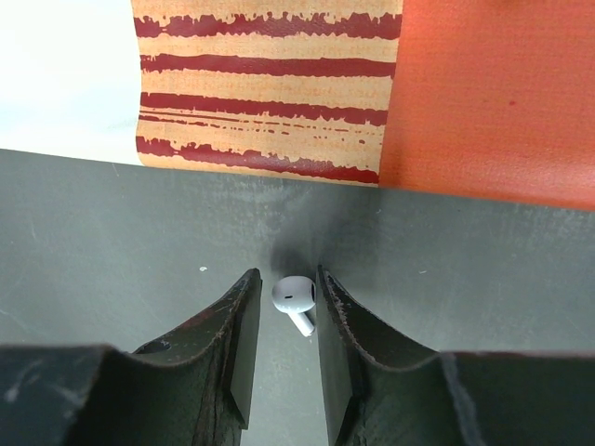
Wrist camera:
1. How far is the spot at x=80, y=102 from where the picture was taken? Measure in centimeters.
14.7 cm.
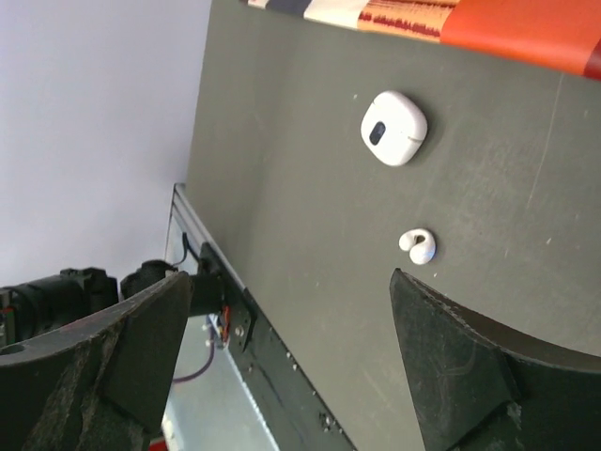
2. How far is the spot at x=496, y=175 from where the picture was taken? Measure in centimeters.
22.6 cm.
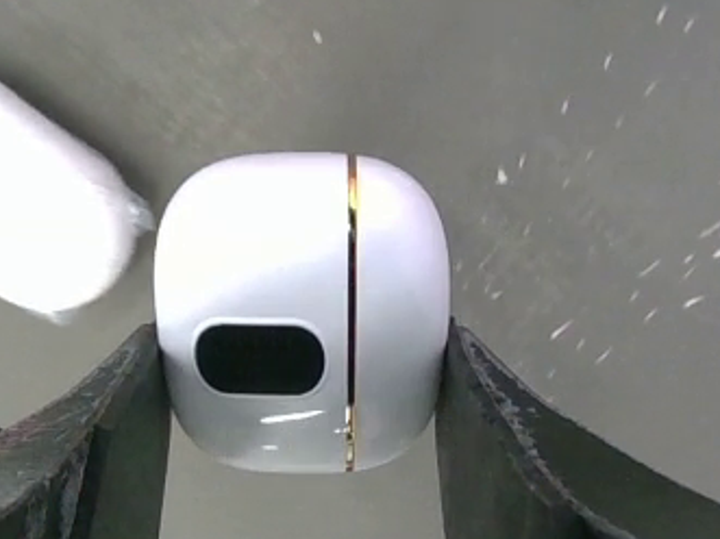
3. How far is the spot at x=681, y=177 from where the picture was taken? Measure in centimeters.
20.6 cm.
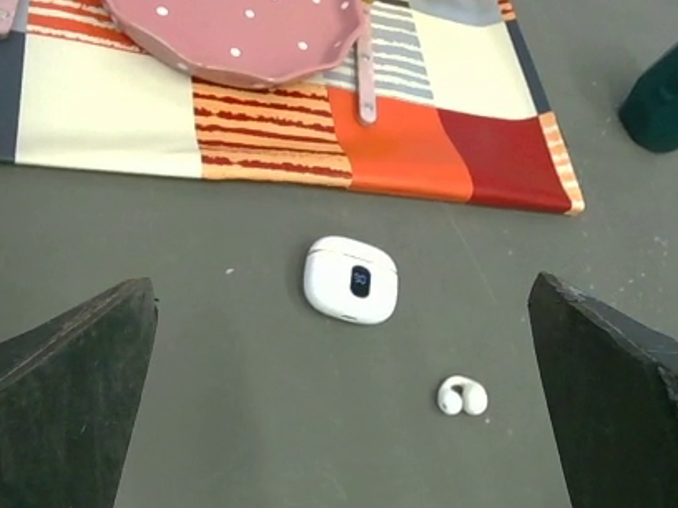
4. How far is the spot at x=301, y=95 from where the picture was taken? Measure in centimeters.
41.8 cm.
